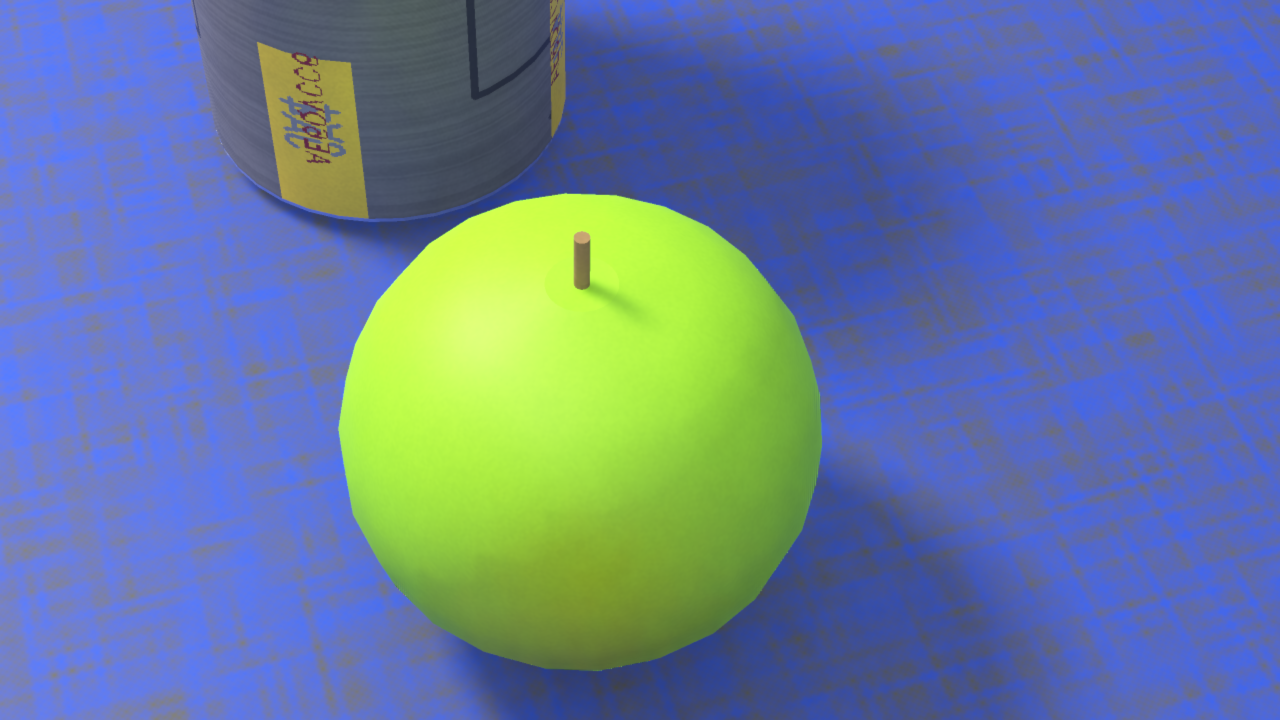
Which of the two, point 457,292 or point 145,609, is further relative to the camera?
point 145,609

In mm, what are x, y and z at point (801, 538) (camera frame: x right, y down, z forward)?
(29, 32, 367)

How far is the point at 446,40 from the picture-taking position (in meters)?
0.38

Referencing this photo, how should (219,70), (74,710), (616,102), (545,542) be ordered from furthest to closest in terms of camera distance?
(616,102)
(219,70)
(74,710)
(545,542)

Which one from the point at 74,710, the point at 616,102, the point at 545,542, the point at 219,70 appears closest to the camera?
the point at 545,542

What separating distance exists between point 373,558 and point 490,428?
72mm

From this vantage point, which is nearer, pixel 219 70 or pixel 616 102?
pixel 219 70

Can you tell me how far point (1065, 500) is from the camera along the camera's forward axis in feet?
1.23

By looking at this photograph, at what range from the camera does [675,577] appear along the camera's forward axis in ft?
1.00

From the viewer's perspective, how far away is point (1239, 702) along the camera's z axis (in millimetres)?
348

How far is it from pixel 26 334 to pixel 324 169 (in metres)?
0.07

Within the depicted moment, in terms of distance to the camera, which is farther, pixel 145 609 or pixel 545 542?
pixel 145 609

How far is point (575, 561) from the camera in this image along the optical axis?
0.30m

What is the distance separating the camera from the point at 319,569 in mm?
360

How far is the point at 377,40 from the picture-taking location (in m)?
0.37

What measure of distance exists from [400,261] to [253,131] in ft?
0.12

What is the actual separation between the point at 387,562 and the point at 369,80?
0.335 ft

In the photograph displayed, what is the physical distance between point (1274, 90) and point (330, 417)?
21.7 centimetres

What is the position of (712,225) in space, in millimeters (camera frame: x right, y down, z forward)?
(15, -27, 416)

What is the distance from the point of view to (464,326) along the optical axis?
1.005ft

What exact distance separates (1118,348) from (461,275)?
5.79 inches

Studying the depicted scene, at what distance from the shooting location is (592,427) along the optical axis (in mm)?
298

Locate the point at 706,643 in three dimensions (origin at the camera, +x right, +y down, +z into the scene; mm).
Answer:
(11, 49, 353)
